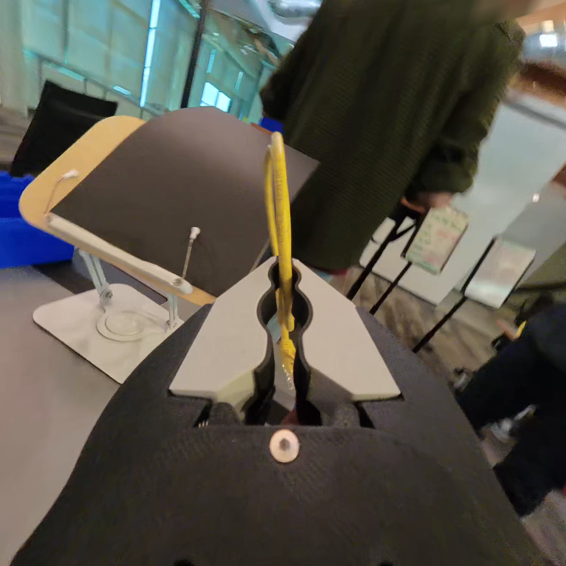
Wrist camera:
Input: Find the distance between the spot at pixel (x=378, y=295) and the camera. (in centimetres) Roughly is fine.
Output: 359 centimetres.
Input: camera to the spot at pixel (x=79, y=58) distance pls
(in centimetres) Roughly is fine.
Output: 410 centimetres.
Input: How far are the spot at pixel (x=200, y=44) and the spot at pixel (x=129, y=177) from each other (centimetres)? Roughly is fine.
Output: 162 centimetres.
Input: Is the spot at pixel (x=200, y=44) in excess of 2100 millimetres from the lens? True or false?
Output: False.
